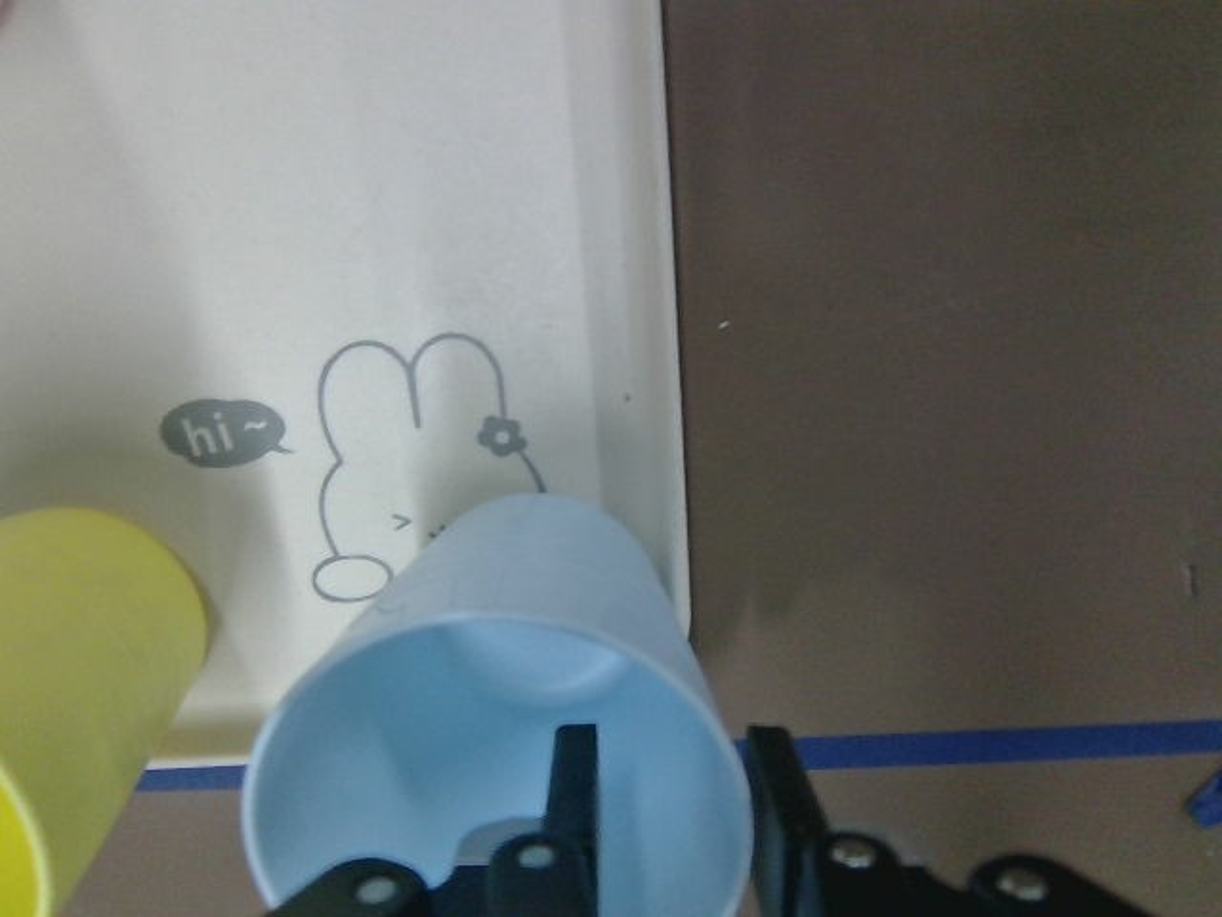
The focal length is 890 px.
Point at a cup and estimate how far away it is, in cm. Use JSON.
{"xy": [430, 765], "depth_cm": 18.5}
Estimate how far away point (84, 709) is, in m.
0.154
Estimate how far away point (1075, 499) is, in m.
0.209
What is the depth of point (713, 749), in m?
0.152
